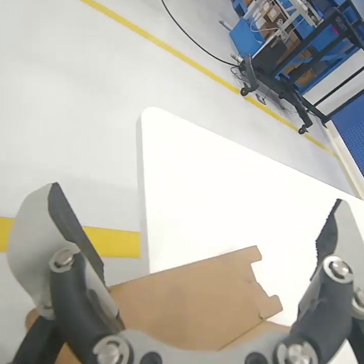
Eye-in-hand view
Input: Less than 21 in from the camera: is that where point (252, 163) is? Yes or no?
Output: Yes
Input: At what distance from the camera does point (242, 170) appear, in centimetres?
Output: About 38.7 cm from the camera.
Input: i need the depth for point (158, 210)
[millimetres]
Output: Roughly 249 mm.
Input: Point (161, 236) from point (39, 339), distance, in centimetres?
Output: My estimate is 16.1 cm.
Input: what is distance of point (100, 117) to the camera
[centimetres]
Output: Maybe 110.3 cm.
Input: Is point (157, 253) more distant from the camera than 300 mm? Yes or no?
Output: No
